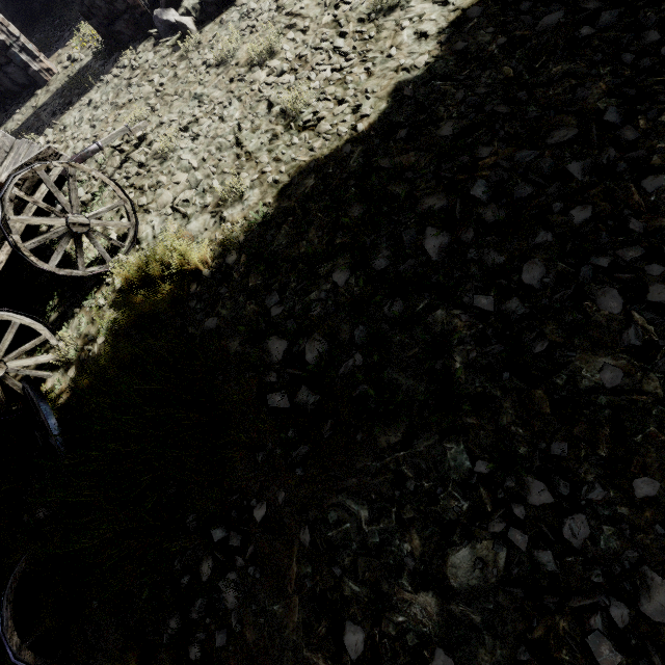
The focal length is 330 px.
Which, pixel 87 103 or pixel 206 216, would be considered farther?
pixel 87 103

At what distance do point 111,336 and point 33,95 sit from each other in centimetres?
726

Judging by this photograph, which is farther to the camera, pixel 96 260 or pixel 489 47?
pixel 96 260

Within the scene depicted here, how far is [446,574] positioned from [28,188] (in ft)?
16.5

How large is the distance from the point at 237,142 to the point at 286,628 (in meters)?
4.70

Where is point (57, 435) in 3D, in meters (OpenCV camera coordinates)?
(-2.22, 0.84, 2.69)

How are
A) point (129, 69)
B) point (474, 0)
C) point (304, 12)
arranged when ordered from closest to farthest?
point (474, 0) → point (304, 12) → point (129, 69)

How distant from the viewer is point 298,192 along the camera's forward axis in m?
3.40

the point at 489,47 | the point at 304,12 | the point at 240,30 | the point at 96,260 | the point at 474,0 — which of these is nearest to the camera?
the point at 489,47

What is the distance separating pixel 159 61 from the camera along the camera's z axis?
5.52 m

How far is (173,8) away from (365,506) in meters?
7.91

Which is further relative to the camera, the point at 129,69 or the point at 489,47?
the point at 129,69

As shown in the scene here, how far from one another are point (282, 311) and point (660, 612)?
2875mm

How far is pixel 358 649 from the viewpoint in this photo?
194 cm

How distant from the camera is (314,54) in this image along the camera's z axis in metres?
4.13

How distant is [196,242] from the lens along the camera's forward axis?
370cm

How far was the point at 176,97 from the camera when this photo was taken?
4.91 m

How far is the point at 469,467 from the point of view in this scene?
81.4 inches

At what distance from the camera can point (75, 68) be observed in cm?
615

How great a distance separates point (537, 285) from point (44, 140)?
8224mm

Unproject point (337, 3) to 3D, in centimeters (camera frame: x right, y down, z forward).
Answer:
(6, -425, 430)

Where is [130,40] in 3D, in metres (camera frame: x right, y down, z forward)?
(-3.78, -5.46, 6.21)

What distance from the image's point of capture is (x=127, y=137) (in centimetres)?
495
